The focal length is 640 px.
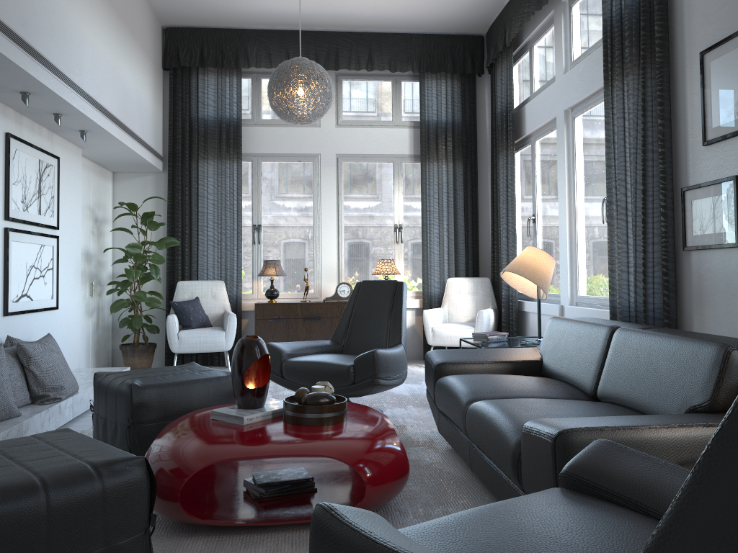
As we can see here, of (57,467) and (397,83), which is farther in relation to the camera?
(397,83)

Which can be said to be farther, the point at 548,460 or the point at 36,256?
the point at 36,256

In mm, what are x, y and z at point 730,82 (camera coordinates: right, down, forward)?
(1655, -772, 2924)

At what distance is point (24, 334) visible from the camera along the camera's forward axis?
403 cm

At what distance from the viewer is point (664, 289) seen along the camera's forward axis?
3366mm

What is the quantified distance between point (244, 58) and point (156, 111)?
39.6 inches

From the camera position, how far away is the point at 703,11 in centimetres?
314

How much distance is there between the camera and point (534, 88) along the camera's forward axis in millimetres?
5567

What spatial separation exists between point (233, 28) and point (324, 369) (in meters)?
4.09

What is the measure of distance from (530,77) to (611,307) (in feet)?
8.50

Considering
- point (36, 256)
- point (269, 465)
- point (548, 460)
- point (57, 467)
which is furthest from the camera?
point (36, 256)

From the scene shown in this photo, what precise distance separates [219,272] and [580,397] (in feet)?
13.7

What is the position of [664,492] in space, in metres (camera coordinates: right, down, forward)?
(0.59, 0.49, 1.29)

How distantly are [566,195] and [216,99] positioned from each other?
3.45m

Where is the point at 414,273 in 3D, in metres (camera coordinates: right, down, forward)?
(0.46, 0.24, 6.51)

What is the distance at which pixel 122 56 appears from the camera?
16.0 feet

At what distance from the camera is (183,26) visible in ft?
20.5

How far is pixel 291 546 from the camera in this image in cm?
199

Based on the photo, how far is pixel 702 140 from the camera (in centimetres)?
313

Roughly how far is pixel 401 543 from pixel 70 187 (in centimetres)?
457

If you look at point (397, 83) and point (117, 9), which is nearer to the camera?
point (117, 9)

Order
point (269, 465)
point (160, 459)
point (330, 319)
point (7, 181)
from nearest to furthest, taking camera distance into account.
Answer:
point (160, 459) → point (269, 465) → point (7, 181) → point (330, 319)

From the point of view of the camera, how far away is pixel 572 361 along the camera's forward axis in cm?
294
